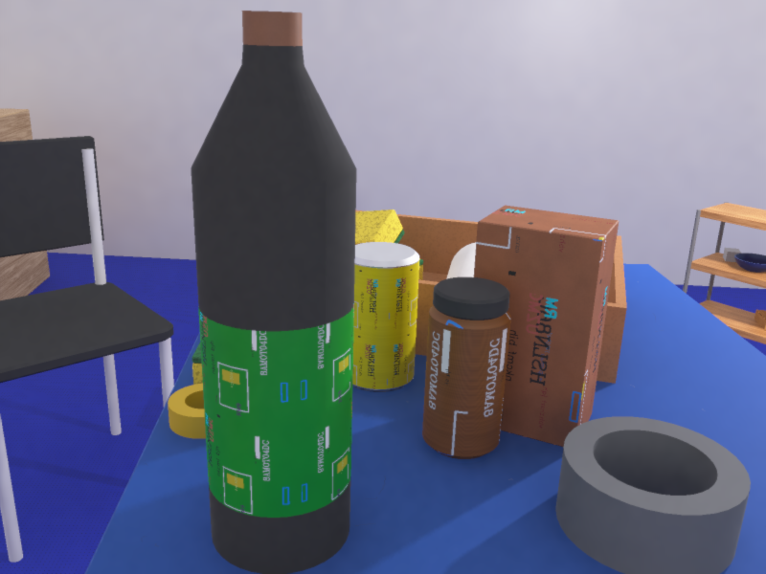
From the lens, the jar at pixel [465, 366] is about 20.6 inches away.
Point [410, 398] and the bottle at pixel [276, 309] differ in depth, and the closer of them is the bottle at pixel [276, 309].
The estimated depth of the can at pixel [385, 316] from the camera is 24.6 inches.
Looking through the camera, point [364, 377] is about 25.4 inches away.
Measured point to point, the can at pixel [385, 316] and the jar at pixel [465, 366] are 4.8 inches apart.
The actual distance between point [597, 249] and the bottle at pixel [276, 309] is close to 9.9 inches.
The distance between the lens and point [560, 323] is 21.5 inches.
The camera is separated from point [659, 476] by 20.3 inches.
